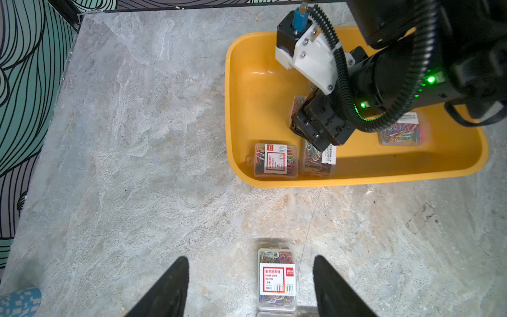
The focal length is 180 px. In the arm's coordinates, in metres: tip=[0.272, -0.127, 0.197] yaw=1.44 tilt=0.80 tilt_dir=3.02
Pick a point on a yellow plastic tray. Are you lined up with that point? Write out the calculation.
Yellow plastic tray: pixel (263, 87)
Where the gripper would land, going straight down: (252, 238)
Offset right in the picture ≈ 0.024 m
Offset up in the picture ≈ 0.258 m
Picture right, in the arm's axes = (cos(yaw), sin(yaw)) = (cos(1.44), sin(1.44)) = (0.130, 0.991)
Picture up, in the arm's axes = (-sin(yaw), cos(yaw)) = (-0.991, 0.130)
Move = offset right · picture right + offset up · picture up = 0.024 · (0.130, 0.991) + 0.258 · (-0.991, 0.130) = (-0.253, 0.057) m
New position = tip + move = (0.272, -0.127) + (-0.253, 0.057) = (0.019, -0.070) m
Length of the move = √((-0.253)² + 0.057²) = 0.259 m
Lined up (within 0.02 m)? 0.259 ≥ 0.02, so no
